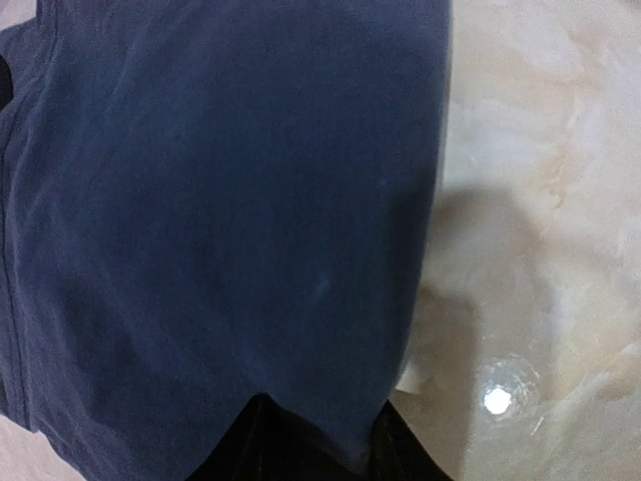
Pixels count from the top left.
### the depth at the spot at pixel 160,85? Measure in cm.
Around 10.3 cm

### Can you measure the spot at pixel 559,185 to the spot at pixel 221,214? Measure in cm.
Around 10.1 cm

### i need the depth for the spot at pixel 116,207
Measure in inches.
Around 4.0 in

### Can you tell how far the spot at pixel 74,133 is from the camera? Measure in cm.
Around 11.1 cm

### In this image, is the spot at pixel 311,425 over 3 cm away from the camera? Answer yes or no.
Yes

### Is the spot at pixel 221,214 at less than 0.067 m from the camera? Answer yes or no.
No

